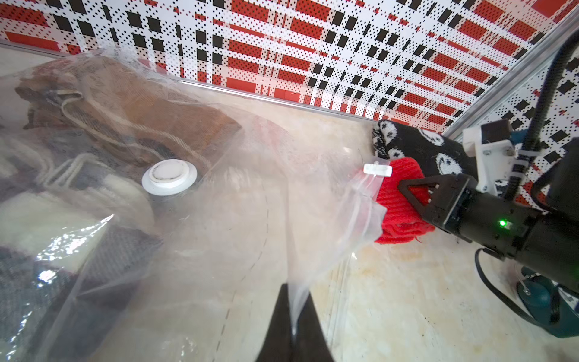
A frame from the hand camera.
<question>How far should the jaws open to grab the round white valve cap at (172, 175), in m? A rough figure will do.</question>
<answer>0.05</answer>
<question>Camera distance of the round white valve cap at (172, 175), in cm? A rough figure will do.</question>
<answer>27</answer>
